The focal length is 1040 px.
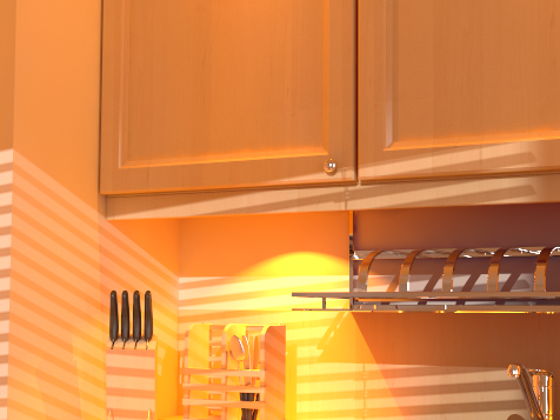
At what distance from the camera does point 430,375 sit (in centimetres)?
221

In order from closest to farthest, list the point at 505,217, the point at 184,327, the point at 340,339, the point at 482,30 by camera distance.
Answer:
the point at 482,30, the point at 505,217, the point at 340,339, the point at 184,327

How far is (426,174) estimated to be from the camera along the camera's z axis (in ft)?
6.27

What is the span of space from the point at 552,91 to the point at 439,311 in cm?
44

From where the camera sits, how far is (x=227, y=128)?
6.96 feet

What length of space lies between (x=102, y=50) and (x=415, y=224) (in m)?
0.78

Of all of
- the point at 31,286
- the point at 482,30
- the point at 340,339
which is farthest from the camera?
the point at 340,339

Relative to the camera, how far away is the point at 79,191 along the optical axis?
2189mm

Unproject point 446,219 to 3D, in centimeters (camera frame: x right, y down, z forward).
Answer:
(36, 2, 223)

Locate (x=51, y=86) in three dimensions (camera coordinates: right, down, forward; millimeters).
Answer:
(-464, -250, 2122)

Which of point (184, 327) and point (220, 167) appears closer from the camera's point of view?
point (220, 167)

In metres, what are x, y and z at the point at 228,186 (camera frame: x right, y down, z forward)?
(-0.10, -0.05, 2.10)

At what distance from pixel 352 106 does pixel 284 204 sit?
0.79 feet

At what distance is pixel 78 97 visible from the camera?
2.20 meters

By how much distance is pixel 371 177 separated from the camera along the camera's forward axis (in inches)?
77.1

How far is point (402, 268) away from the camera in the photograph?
197cm

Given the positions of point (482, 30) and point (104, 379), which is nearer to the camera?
point (482, 30)

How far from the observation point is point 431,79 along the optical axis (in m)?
1.93

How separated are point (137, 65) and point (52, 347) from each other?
0.62 meters

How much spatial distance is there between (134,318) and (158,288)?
11.5 inches

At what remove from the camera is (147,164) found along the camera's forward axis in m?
2.20

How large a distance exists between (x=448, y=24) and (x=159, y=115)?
0.64 meters

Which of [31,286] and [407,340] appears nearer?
[31,286]
